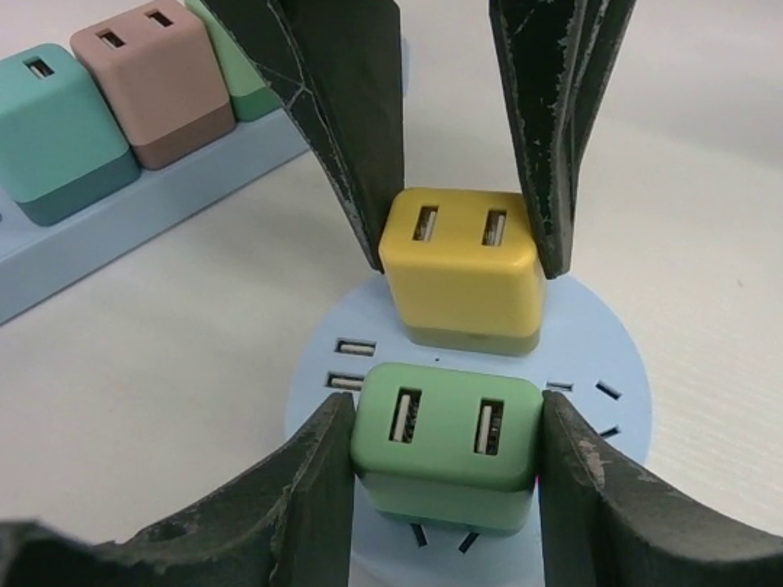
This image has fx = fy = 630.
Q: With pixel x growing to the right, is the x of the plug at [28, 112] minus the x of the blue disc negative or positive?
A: negative
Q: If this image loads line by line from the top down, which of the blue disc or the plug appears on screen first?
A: the plug
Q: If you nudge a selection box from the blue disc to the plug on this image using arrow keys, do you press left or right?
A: left
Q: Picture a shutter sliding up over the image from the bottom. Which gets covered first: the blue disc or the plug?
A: the blue disc
